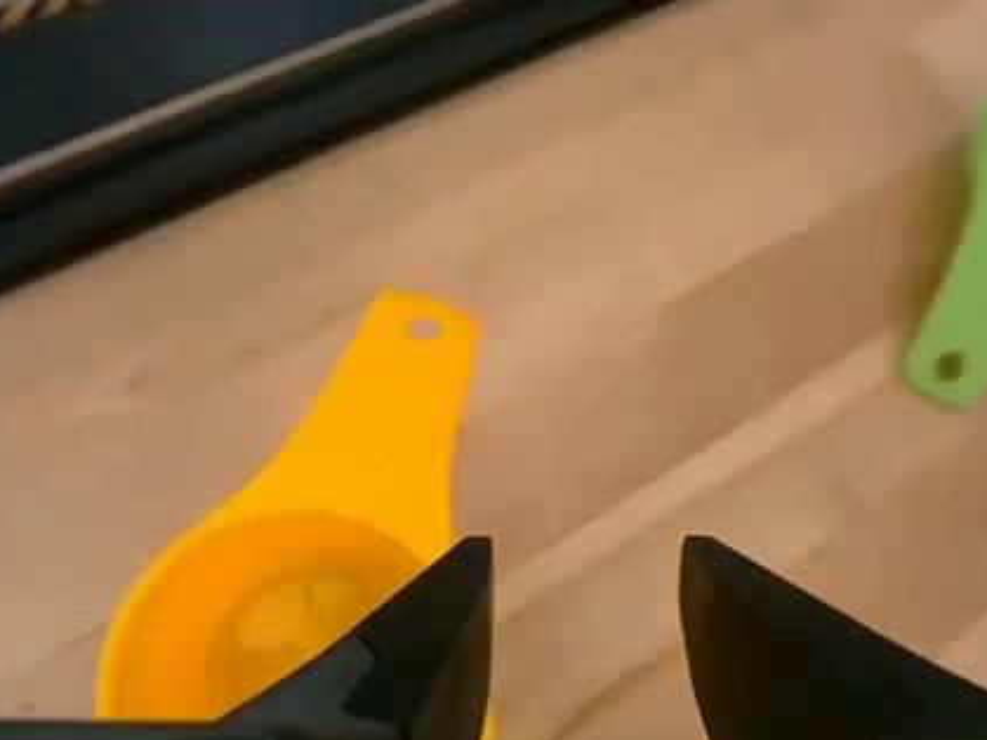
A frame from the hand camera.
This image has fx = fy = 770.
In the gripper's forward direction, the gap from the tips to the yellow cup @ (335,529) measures 0.056 m.
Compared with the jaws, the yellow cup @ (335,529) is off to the left.
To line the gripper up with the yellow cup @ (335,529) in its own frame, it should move 0.050 m to the left and 0.023 m down.
